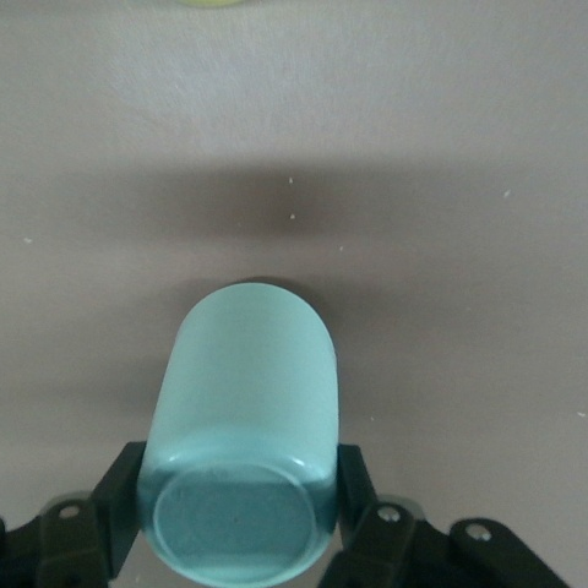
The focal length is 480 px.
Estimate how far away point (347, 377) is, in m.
0.23
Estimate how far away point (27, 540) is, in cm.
11.1
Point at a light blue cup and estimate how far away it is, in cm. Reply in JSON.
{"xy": [238, 507], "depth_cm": 12.3}
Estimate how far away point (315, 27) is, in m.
0.18
